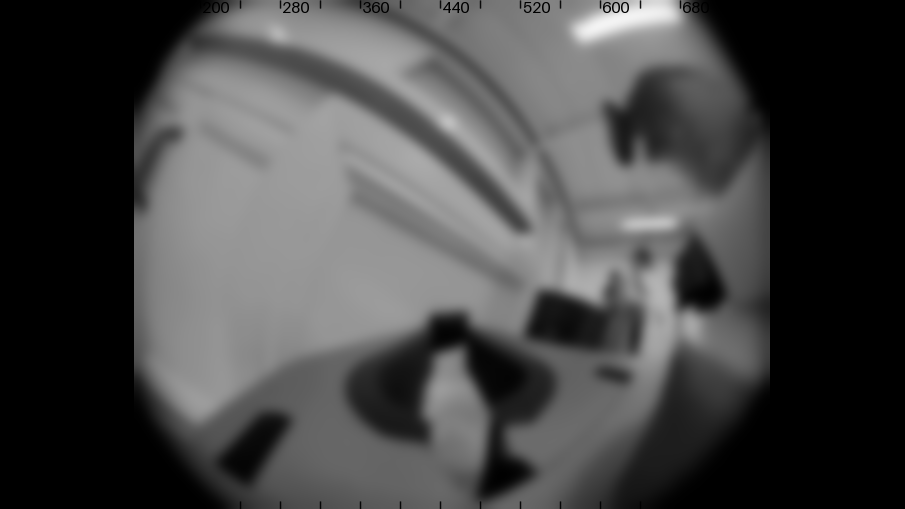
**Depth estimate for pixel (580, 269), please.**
120.5 inches

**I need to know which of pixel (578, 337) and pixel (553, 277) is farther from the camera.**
pixel (553, 277)

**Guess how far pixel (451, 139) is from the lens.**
7.0 inches

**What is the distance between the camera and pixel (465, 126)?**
44.0 inches

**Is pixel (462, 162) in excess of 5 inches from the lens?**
yes

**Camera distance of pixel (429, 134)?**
6.9 inches

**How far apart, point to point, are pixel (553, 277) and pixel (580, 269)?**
89.5 inches

